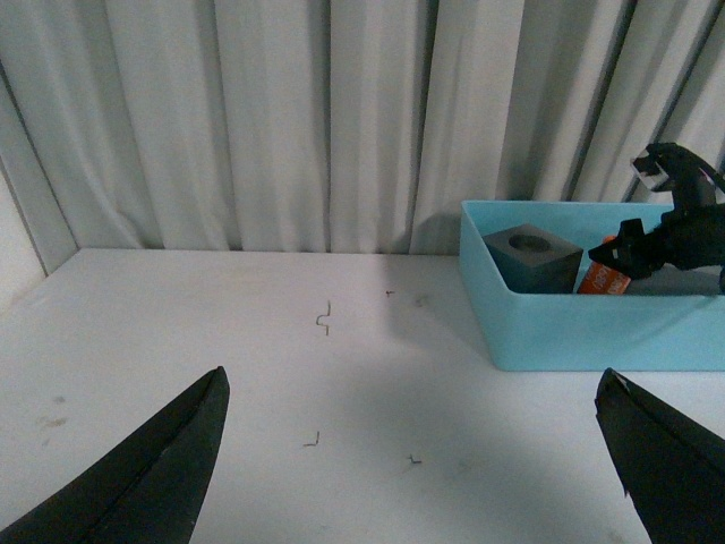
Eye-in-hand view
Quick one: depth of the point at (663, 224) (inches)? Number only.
17
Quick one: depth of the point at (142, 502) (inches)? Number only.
3
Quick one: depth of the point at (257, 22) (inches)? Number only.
20
